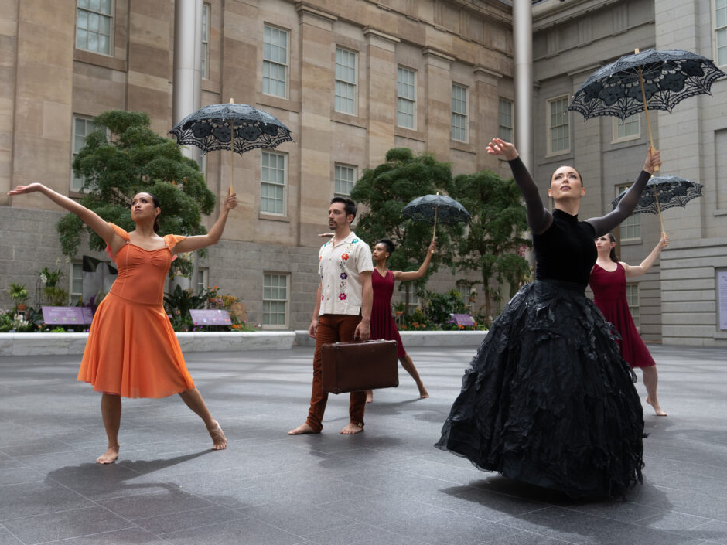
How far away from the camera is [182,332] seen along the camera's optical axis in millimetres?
17679

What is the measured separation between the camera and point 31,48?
19.8m

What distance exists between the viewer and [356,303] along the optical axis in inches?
257

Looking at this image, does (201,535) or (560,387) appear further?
(560,387)

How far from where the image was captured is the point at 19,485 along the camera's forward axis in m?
4.35

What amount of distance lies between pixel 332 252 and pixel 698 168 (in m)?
23.4

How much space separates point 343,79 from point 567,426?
2595 cm

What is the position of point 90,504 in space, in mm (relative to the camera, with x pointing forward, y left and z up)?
(3958, 1562, -1329)

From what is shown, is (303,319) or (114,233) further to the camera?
(303,319)

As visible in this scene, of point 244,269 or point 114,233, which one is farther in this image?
point 244,269

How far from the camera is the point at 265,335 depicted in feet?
64.1

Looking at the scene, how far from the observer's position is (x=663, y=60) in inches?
355

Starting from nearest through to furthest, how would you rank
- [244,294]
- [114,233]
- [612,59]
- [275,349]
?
[114,233], [275,349], [244,294], [612,59]

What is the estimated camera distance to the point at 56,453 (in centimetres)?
534

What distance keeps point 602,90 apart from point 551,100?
2711cm

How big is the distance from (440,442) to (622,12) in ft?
106

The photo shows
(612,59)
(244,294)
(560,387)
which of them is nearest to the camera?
(560,387)

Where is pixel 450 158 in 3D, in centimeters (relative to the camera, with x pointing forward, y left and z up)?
(3155, -395, 516)

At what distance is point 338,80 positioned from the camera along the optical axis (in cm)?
2833

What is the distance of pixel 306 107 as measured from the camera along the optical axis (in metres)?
26.8

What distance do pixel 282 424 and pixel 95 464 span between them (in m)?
2.22

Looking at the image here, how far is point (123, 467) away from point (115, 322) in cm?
104

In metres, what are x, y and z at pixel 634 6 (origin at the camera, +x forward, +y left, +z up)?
(31.61, -12.28, 12.05)
